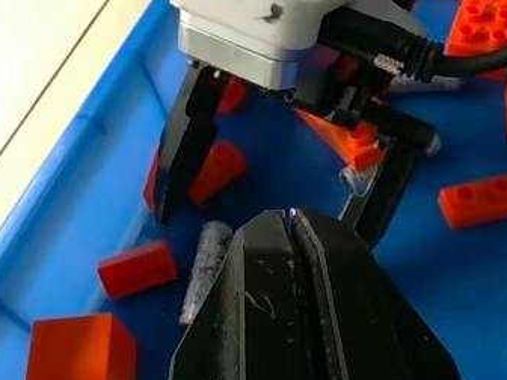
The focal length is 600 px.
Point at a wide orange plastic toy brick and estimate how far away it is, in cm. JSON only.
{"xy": [80, 368], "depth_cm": 19.7}
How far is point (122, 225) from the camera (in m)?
0.26
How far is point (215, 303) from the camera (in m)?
0.07
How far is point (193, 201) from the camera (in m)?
0.26
